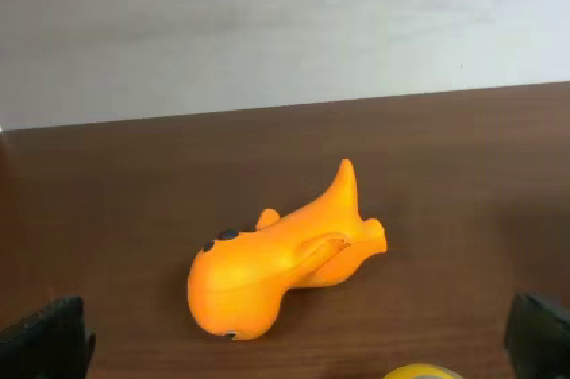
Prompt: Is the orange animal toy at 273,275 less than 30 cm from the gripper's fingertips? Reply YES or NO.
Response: YES

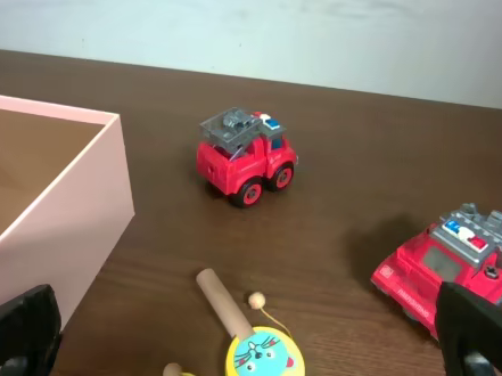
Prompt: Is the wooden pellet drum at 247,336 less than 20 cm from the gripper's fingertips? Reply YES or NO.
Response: YES

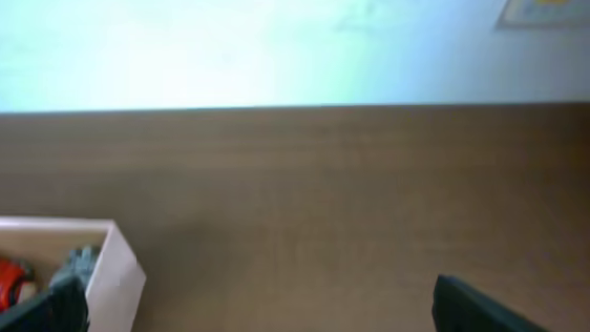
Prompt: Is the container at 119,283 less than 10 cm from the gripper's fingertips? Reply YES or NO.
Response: NO

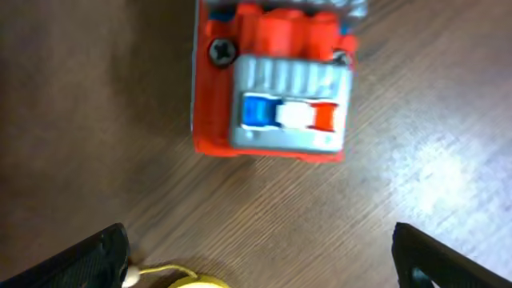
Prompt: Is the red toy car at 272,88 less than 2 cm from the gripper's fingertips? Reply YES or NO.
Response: NO

